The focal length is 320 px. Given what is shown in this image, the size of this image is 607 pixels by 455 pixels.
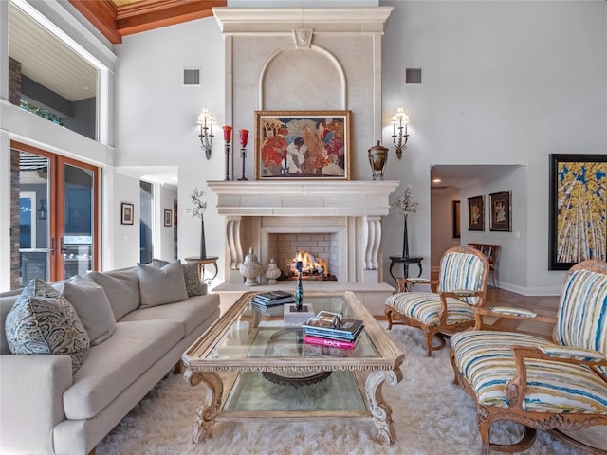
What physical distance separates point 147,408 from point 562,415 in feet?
7.43

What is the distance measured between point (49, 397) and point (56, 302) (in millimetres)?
464

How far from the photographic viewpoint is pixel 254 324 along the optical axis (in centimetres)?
222

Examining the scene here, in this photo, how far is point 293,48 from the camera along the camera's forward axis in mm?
4496

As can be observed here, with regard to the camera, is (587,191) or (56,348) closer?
(56,348)

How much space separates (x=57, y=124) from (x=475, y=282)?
16.6 feet

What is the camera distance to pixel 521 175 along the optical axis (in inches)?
202

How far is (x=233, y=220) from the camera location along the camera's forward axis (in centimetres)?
436

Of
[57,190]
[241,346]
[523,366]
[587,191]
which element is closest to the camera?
[523,366]

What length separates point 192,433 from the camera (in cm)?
179

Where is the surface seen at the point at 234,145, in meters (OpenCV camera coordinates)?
(-0.95, -1.13, 4.45)

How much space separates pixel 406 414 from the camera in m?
1.96

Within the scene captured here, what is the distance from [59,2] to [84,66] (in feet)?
2.85

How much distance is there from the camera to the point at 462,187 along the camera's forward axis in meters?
7.37

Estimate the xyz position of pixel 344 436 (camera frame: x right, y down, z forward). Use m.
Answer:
(0.22, 1.13, 1.74)

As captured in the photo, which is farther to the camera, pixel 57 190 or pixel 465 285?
pixel 57 190

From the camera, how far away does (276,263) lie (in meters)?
4.89

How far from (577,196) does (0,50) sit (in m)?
7.49

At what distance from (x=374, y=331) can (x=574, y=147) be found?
5137mm

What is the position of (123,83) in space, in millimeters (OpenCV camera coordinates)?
(-2782, -2224, 5000)

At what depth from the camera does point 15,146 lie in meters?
3.49

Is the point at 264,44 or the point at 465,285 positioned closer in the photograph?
the point at 465,285

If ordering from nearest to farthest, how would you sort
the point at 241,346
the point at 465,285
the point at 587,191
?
1. the point at 241,346
2. the point at 465,285
3. the point at 587,191
